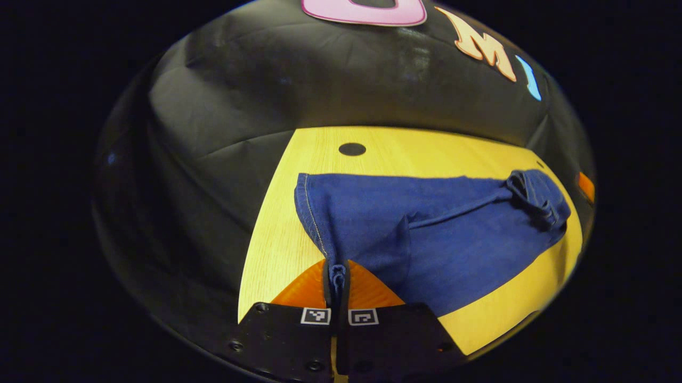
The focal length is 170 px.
[request] Is point (x=417, y=139) farther from the camera than the blue jeans at (x=426, y=234), or is it the other way around? Reply in plain English.
[reply] Point (x=417, y=139), by depth.
[request] Any idea how far point (x=275, y=125) is from the blue jeans at (x=426, y=234)? Reply in plain English.
[reply] They're about 430 mm apart.
[request] Tell me the distance from the viewpoint to point (x=341, y=205). Reply in plain English.
[reply] 215 mm.
